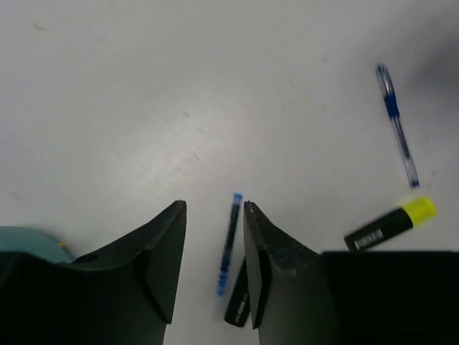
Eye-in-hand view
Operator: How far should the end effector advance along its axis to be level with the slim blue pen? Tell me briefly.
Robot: About 2.3 inches.
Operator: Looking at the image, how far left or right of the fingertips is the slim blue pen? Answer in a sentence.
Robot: It's 0.5 inches right.
